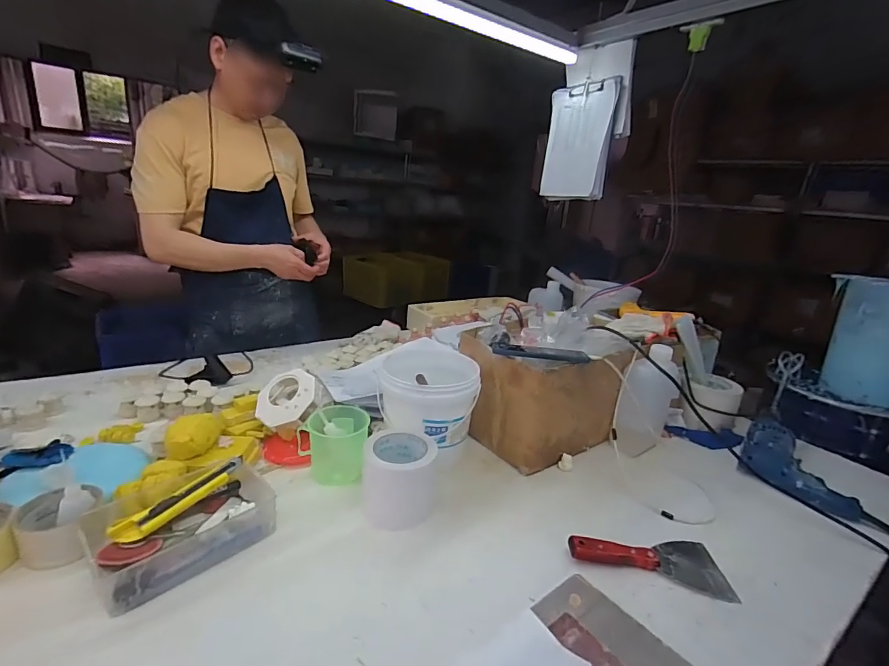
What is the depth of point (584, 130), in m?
1.255
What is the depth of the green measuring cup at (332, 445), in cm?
73.6
